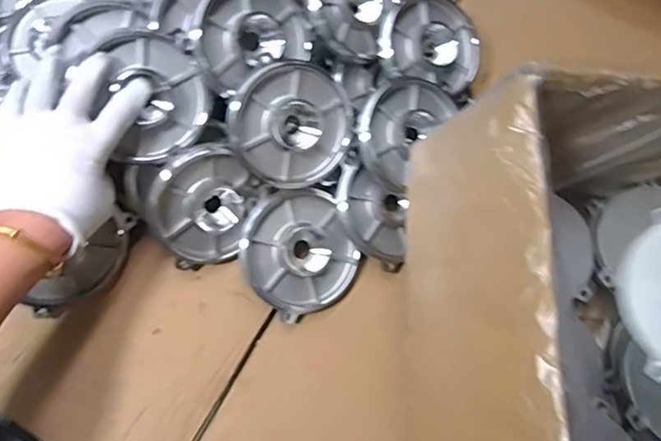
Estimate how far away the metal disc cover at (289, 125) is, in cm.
47.6
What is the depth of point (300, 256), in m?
0.48
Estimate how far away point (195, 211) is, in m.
0.46
